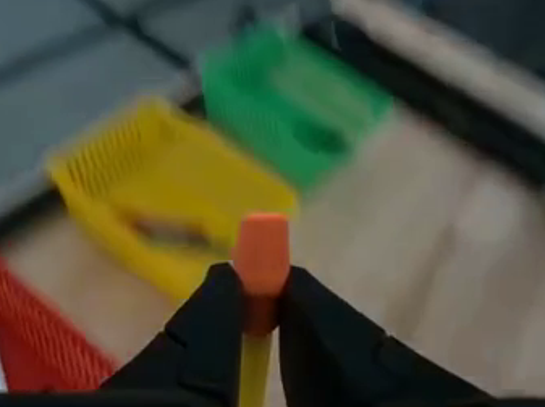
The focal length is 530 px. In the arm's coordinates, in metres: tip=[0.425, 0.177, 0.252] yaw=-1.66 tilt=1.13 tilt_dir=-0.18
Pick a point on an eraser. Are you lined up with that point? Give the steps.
Eraser: pixel (261, 254)
Where the gripper would land, going straight down: (267, 297)
Error right in the picture: about -0.004 m
Error up in the picture: about 0.002 m
Picture right, in the arm's axes = (cos(yaw), sin(yaw)) = (cos(-1.66), sin(-1.66)) = (-0.089, -0.996)
Picture up, in the arm's axes = (-sin(yaw), cos(yaw)) = (0.996, -0.089)
Move = error right * picture right + error up * picture up = -0.004 * (-0.089, -0.996) + 0.002 * (0.996, -0.089) = (0.002, 0.004) m
Target = tip + move = (0.425, 0.177) + (0.002, 0.004) = (0.427, 0.181) m
Length of the move = sqrt(0.002^2 + 0.004^2) = 0.004 m
Lined up (within 0.02 m)? 0.004 < 0.02, so yes
